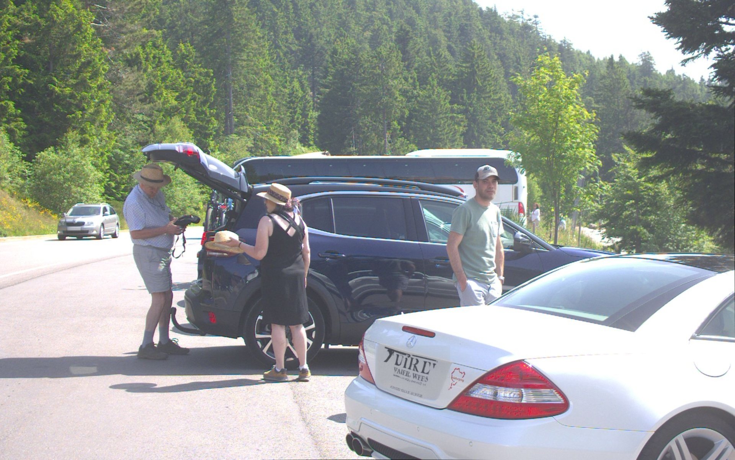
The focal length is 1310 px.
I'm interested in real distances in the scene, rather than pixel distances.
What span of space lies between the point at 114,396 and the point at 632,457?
5372mm

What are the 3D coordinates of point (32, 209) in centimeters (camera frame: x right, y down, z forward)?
(-1668, -77, 6582)

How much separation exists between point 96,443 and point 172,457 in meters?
0.69

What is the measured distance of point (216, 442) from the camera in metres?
8.19

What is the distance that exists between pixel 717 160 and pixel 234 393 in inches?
504

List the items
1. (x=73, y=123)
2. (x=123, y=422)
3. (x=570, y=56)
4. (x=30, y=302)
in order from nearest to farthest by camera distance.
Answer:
(x=123, y=422), (x=30, y=302), (x=570, y=56), (x=73, y=123)

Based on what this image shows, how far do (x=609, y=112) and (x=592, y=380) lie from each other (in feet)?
73.4

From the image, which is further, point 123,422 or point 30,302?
point 30,302

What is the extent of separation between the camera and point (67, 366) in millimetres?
11439

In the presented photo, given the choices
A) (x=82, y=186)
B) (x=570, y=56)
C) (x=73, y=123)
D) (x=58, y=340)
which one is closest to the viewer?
(x=58, y=340)

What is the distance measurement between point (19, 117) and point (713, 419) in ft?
243

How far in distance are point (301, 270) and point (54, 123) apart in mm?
71784

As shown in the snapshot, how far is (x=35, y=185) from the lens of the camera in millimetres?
71761

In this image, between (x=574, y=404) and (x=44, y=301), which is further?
(x=44, y=301)

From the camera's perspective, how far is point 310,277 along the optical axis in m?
10.6

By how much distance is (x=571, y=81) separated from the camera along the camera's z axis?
86.4 feet

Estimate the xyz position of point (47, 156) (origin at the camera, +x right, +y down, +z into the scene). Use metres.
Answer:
(-17.59, -3.78, 72.70)

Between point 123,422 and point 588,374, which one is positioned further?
point 123,422

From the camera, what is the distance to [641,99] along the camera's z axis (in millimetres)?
20788

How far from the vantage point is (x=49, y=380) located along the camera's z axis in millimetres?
10611

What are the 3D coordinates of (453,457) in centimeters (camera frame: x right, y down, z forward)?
(37, 98, 558)

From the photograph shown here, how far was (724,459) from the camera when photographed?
5.61 m

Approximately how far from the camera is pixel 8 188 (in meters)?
66.8
